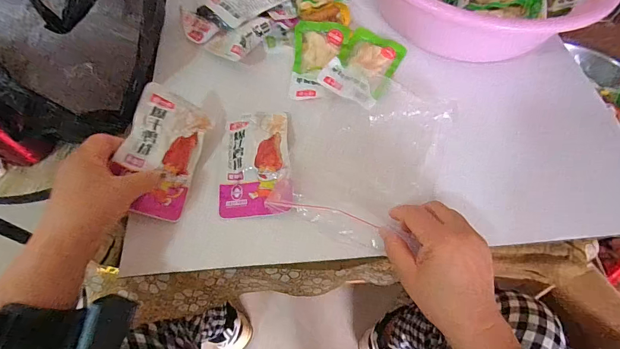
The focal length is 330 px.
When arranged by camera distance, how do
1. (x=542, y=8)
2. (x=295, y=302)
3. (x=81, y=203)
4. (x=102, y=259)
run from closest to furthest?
(x=81, y=203)
(x=102, y=259)
(x=542, y=8)
(x=295, y=302)

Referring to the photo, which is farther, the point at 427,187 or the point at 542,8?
the point at 542,8

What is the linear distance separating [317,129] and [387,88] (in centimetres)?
11.4

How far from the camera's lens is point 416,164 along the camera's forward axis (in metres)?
0.392

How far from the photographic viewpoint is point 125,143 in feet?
1.121

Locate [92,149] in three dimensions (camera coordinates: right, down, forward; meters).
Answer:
(-0.196, -0.023, 0.303)

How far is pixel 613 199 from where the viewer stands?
384 millimetres

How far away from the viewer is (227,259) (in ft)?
1.115

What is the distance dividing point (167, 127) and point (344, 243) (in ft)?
0.737

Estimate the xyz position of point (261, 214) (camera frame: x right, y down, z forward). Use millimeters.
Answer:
(-51, 43, 356)

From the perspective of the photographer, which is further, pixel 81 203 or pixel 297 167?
pixel 297 167

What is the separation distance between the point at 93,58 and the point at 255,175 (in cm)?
29.5

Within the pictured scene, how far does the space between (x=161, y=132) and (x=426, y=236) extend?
28.4 cm

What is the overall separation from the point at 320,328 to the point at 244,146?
22.34 inches

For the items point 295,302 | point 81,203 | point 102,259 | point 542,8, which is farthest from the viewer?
point 295,302

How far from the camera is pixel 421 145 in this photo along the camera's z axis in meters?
0.401

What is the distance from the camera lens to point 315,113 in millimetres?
420

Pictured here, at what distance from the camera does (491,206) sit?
0.383m

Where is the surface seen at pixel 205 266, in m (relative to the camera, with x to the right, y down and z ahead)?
(-0.105, 0.092, 0.337)

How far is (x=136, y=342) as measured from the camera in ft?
1.200

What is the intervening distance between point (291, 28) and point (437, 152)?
0.275 meters

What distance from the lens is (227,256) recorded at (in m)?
0.341

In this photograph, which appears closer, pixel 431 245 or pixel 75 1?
pixel 431 245
